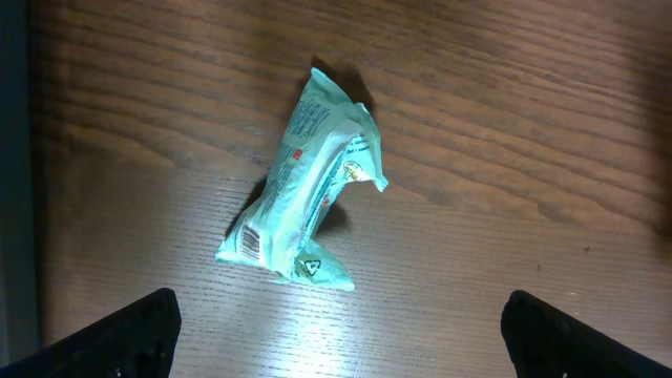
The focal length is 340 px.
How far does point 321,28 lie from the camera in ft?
0.644

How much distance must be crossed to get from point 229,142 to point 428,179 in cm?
12.8

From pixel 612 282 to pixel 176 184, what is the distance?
31.8 cm

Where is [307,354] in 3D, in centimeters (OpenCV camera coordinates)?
(-2.3, 11.8, 24.4)

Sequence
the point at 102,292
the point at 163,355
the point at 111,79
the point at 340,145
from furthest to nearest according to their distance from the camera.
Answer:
the point at 102,292 > the point at 111,79 > the point at 340,145 > the point at 163,355

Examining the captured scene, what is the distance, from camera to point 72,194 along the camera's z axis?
0.204 metres

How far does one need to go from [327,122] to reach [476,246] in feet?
0.462

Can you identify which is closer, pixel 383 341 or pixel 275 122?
pixel 275 122

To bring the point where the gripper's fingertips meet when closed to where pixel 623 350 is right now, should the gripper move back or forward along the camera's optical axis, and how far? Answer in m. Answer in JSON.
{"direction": "back", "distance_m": 0.033}

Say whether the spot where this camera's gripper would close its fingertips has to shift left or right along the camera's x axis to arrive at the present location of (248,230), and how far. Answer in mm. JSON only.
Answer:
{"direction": "left", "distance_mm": 47}

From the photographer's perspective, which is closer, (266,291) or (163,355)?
(163,355)

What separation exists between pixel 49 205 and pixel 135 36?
0.376 feet

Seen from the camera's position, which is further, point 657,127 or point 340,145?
point 657,127

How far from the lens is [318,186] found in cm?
17.0

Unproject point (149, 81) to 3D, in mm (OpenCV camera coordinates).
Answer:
(-109, -62, 194)

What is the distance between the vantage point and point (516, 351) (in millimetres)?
90

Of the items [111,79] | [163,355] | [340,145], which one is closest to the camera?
[163,355]

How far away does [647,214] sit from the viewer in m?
0.244

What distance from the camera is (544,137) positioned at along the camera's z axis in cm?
22.4

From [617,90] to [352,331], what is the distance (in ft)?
0.791

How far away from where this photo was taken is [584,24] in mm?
210

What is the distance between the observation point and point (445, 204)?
228mm

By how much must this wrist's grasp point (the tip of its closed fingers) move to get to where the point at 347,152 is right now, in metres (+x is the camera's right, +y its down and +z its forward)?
(0.005, -0.052, 0.074)

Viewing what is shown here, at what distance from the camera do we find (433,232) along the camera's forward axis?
232mm

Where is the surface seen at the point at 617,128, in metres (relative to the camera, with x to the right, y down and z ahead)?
(0.188, -0.041, 0.227)

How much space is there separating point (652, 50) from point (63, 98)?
361 mm

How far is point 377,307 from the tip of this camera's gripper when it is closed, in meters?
0.156
